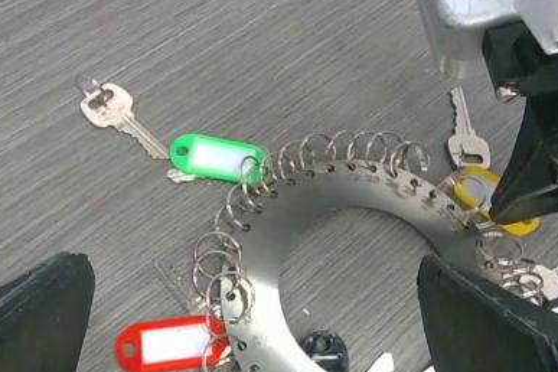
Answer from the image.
Relative to the gripper's fingertips, which is closer, the green tag seen at [201, 155] or the yellow-tagged key seen at [483, 182]?
Answer:
The green tag.
Which is farther from the robot gripper's fingertips: the plain silver key seen at [470, 150], or the red tag seen at [172, 342]?
Answer:
The plain silver key.
